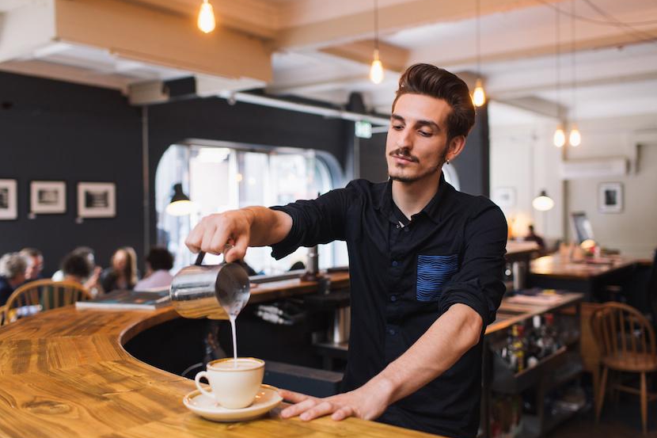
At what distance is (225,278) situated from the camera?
126 centimetres

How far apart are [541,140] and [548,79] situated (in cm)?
506

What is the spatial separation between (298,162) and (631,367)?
6.95 m

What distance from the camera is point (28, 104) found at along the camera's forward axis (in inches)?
273

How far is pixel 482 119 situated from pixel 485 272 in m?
7.38

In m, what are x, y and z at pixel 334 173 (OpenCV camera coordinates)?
(0.10, -0.80, 11.38)

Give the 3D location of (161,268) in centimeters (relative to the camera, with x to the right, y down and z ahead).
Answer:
(-132, 39, 517)

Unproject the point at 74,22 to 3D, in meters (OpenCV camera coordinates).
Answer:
(-1.84, -1.42, 4.70)

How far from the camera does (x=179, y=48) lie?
18.3 ft

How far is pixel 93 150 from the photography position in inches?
297

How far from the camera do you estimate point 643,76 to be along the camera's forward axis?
7.90m

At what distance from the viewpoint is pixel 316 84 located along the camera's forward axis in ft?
27.2

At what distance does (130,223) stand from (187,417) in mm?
7085

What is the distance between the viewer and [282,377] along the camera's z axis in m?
2.66

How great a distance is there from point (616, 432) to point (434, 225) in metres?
3.78

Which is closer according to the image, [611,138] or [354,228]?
[354,228]

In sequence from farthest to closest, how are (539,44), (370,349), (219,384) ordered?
(539,44), (370,349), (219,384)

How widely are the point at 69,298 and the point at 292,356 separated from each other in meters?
1.80

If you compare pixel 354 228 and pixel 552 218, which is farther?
pixel 552 218

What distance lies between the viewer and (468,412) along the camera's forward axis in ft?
5.40

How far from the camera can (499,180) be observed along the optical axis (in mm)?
14165

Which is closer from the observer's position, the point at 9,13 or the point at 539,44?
the point at 9,13

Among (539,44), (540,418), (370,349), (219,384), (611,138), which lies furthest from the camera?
(611,138)
